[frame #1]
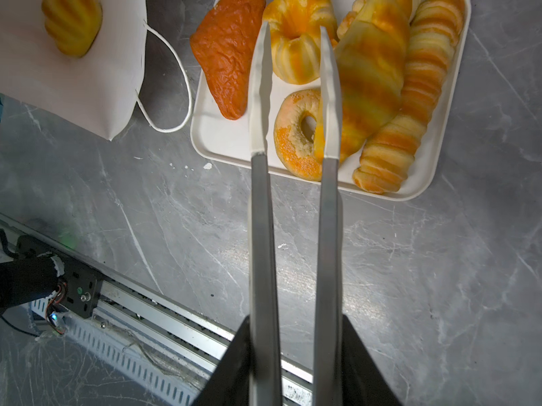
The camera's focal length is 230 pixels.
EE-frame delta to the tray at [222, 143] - left 95 mm / up 9 mm / forward 247 mm
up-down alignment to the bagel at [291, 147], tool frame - up 21 mm
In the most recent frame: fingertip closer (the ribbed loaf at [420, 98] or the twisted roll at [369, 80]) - the twisted roll
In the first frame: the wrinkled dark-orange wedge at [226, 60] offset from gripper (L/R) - left 74 mm
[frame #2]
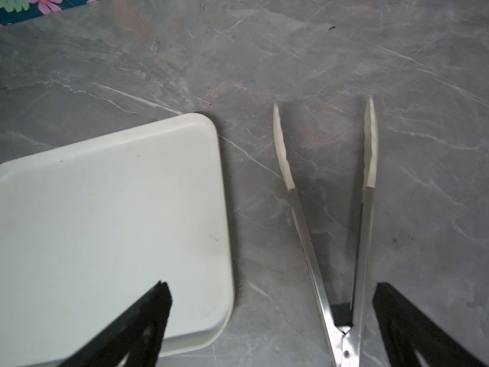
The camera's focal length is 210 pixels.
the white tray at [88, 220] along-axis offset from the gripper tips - 128 mm
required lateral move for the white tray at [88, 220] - left
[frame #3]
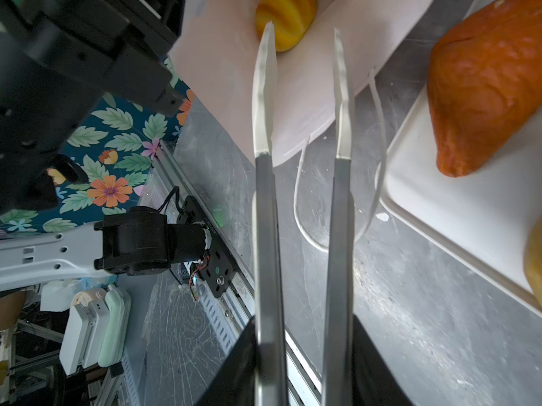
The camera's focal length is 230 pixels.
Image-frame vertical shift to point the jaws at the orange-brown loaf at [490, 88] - up
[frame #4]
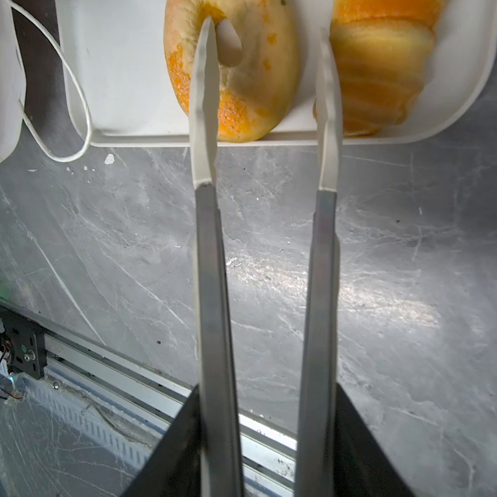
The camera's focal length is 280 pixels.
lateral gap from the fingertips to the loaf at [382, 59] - right 54 mm
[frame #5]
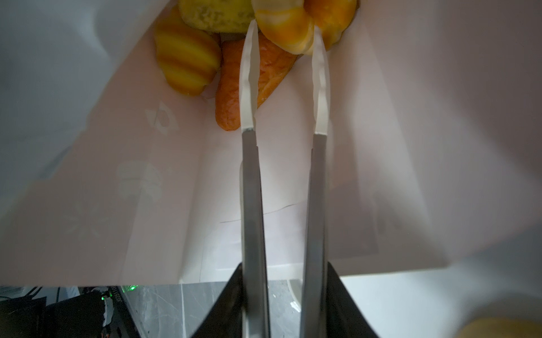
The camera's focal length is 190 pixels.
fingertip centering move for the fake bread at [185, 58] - left 82 mm / up 90 mm
